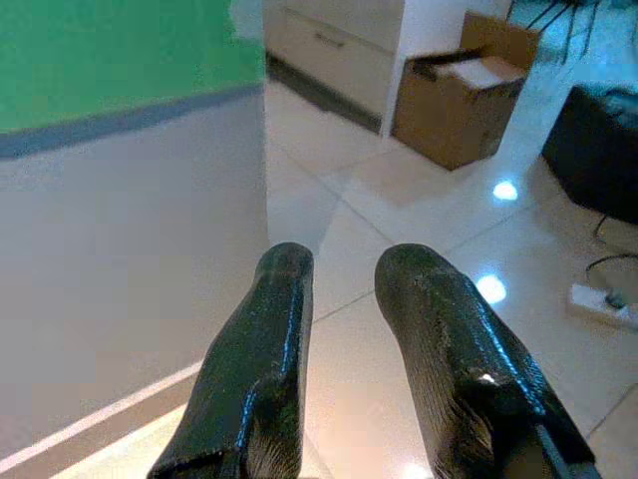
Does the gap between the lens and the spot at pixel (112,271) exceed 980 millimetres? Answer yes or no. no
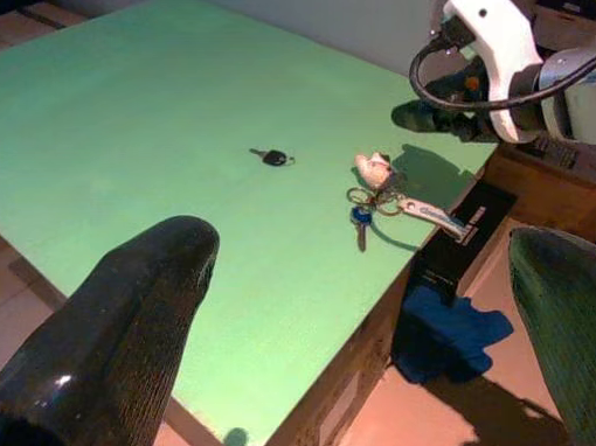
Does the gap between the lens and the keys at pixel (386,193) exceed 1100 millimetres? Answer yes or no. no
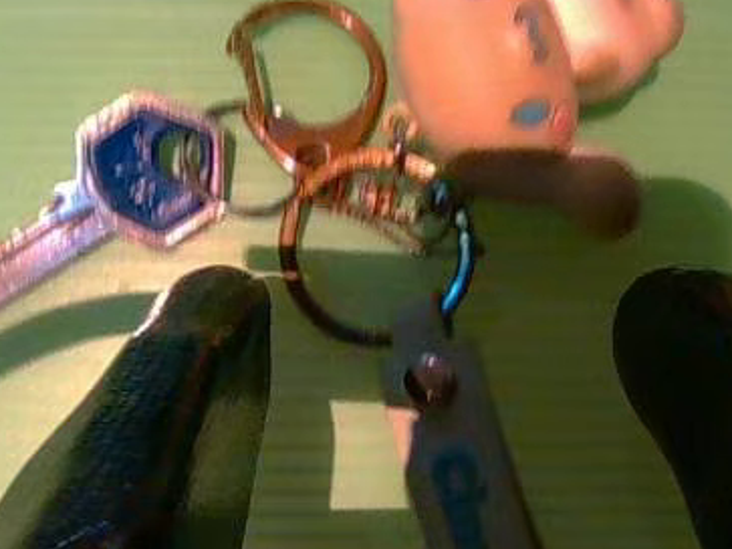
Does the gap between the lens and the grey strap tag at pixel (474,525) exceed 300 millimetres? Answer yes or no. no
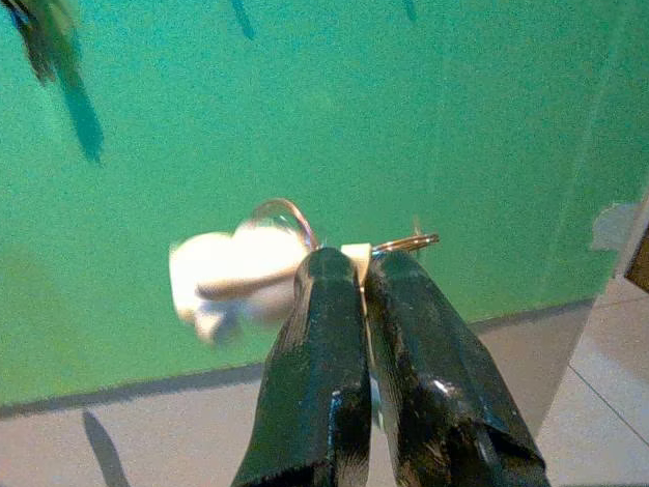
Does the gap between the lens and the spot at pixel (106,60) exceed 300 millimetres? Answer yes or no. no
